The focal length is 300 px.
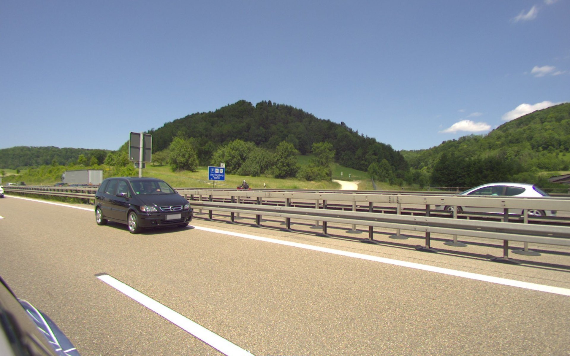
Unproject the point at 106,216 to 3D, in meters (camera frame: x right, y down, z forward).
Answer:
(-5.70, 1.25, 9.67)

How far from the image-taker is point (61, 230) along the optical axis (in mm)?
9290

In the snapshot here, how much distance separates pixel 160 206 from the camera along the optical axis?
8.98 meters

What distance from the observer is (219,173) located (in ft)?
146

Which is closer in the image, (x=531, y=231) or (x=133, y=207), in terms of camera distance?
(x=531, y=231)

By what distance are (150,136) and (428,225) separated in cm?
1624

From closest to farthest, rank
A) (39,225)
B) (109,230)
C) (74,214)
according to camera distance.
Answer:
(109,230)
(39,225)
(74,214)

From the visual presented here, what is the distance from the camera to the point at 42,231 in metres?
9.13

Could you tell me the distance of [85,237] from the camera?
26.6 feet

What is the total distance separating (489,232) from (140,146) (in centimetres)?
1692

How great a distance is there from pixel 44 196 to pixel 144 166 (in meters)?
20.2

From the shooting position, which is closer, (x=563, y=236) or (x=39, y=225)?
(x=563, y=236)

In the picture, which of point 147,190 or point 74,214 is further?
point 74,214

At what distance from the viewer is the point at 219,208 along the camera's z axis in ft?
34.8

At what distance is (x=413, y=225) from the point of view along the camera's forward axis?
6.26 m

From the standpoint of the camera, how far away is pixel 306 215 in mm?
8113

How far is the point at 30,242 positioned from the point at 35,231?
7.75 ft

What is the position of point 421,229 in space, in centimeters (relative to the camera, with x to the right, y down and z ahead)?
(287, 103, 605)

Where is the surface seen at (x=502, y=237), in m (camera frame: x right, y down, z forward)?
(3.89, 1.03, 5.19)

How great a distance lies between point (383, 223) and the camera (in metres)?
6.66

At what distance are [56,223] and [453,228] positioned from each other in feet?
42.1

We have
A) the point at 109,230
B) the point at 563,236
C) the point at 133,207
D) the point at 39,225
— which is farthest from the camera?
the point at 39,225

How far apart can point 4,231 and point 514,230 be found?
13397 mm
